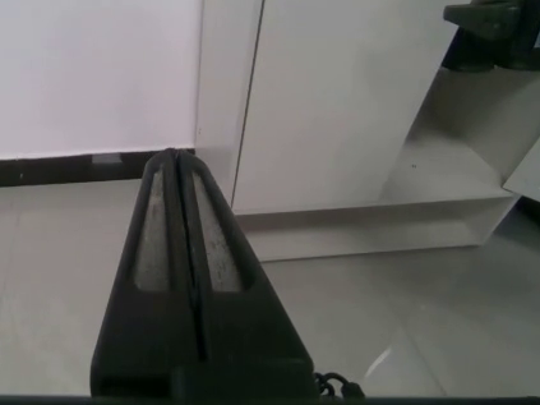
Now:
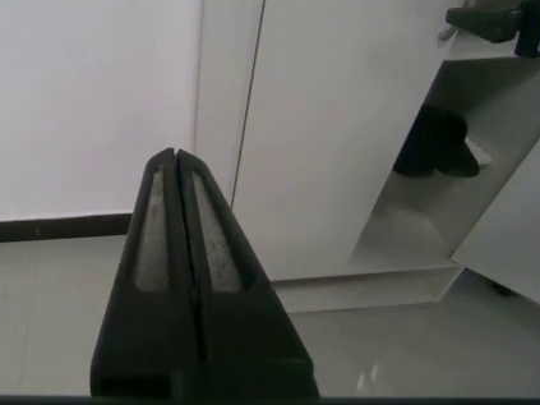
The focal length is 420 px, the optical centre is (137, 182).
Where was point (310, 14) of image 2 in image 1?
out of view
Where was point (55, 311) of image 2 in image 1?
[40, 258]
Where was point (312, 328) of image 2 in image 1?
[339, 275]
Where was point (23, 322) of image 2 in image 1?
[2, 270]
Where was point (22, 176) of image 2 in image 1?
[2, 104]
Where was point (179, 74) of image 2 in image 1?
out of view
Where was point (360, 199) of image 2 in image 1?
[404, 95]
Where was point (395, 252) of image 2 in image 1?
[435, 181]
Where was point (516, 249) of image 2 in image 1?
out of view
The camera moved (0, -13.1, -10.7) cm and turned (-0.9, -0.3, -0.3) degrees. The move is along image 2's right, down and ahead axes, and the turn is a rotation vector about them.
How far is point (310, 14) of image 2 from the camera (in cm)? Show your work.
Match in image 1: out of view, so can't triangulate
Depth by eye ≈ 40.5 cm
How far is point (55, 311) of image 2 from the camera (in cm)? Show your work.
Match in image 1: (40, 258)
Lens distortion: small
Without the rotation = (40, 258) rotated by (0.9, 0.3, 0.3) degrees = (42, 251)
Parallax in y = 251 - 311 = -60 px
Pixels from centre = 251 - 182 = 69 px
Depth = (focal length * move down - pixels from centre * move ahead) / parallax = (420 * (-13.1) - 69 * (-10.7)) / (-60) = (-5502 - (-738.3)) / (-60) = -4763.7 / (-60) = 79.4 cm
